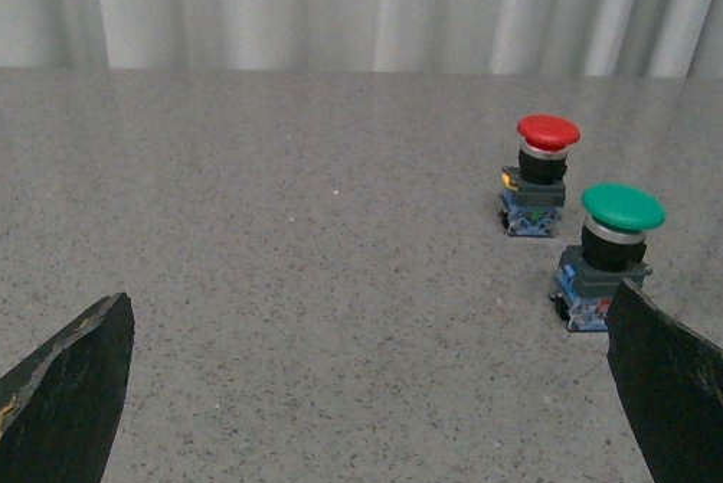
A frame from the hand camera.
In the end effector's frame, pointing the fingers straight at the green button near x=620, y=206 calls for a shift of 144 millimeters to the right and 79 millimeters down.
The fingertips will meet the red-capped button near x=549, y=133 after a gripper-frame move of 140 millimeters to the right, 79 millimeters down and 244 millimeters forward.
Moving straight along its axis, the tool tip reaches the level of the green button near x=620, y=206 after 159 millimeters.
